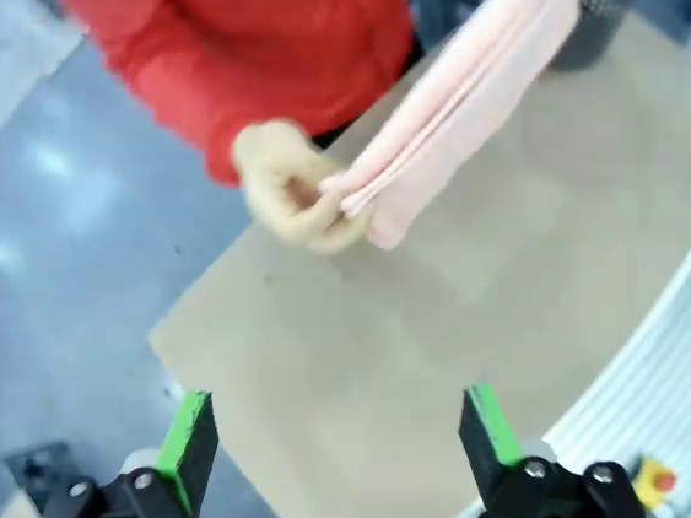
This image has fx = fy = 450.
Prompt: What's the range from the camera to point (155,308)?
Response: 1800 mm

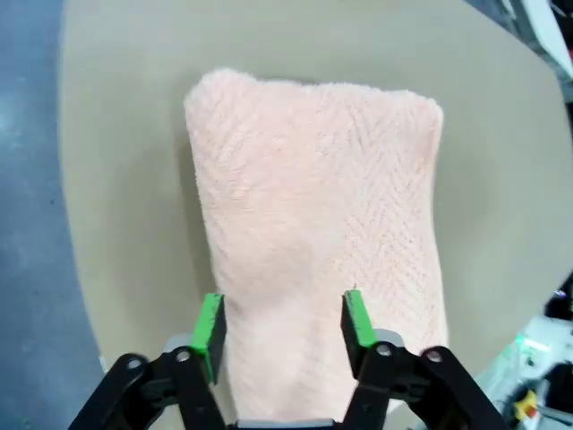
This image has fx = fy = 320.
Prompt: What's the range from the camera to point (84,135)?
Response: 186 mm

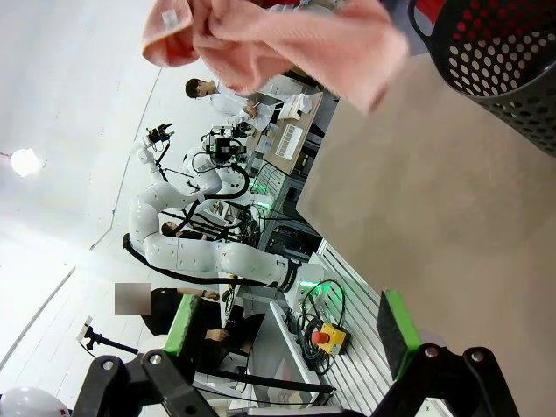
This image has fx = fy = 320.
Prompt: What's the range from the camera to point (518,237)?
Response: 358 mm

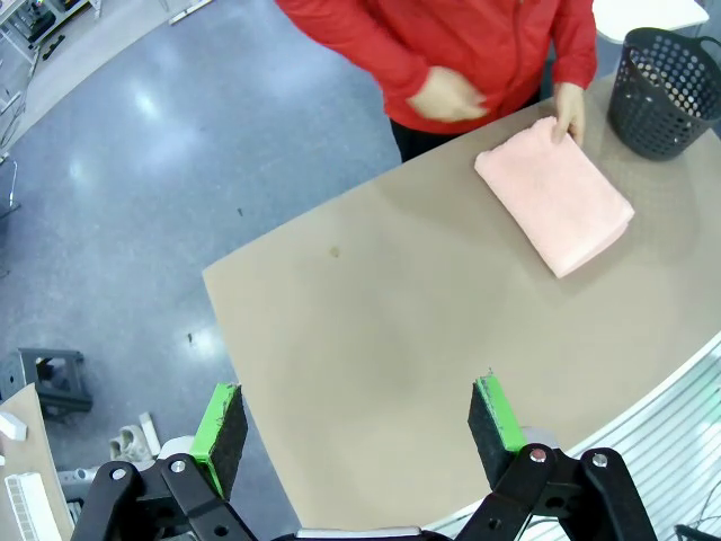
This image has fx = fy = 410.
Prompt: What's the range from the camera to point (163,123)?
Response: 2130 mm

